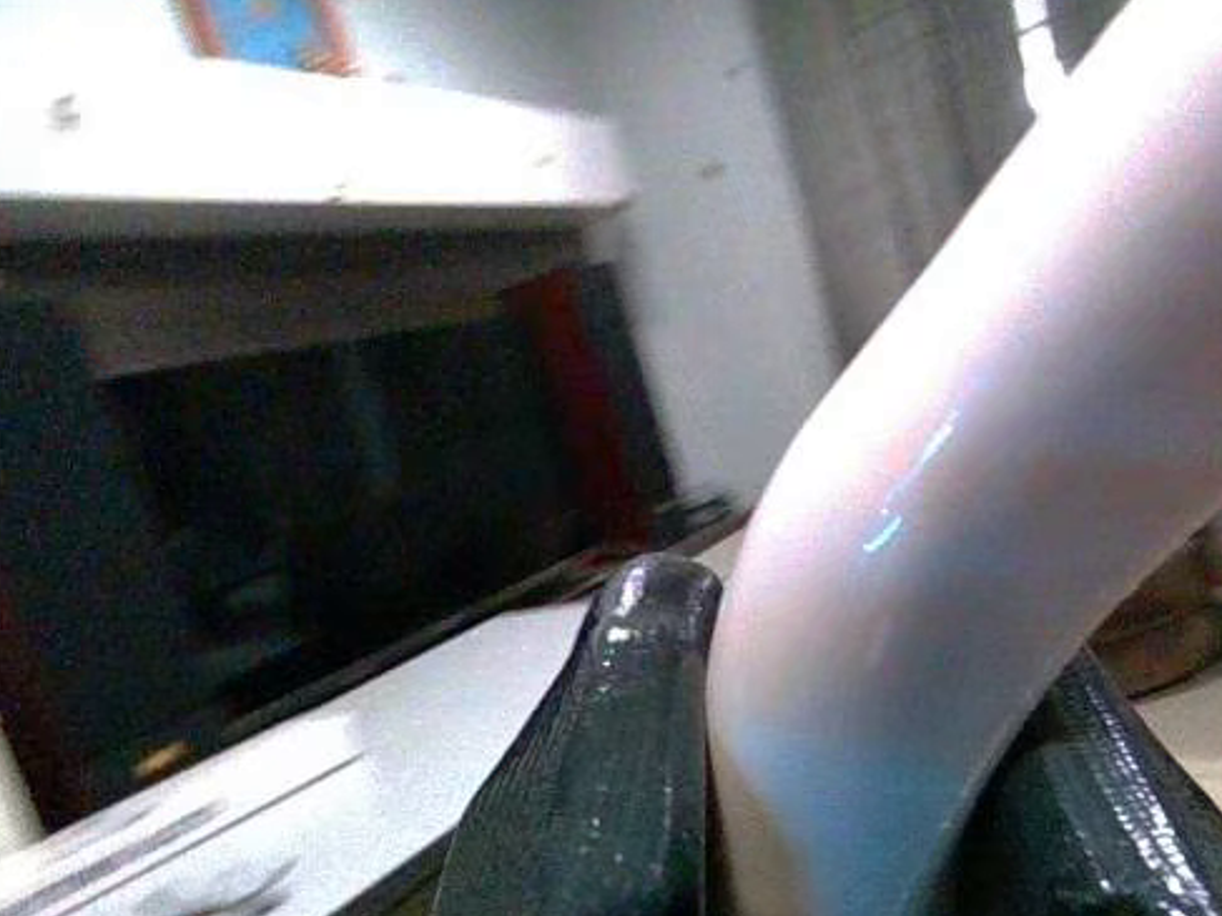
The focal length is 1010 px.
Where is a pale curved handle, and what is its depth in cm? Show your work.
Position in the image: (1032, 382)
Edge pixels: (894, 314), (1185, 533)
Size in the image = sqrt((1185 - 894)^2 + (533 - 314)^2) = 364 px
Physical size: about 2.2 cm
Depth = focal length * physical size / size in the image = 1010 * 2.2 / 364 = 6.1 cm
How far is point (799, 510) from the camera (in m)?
0.064
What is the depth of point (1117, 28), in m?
0.062
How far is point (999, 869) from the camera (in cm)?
6.3
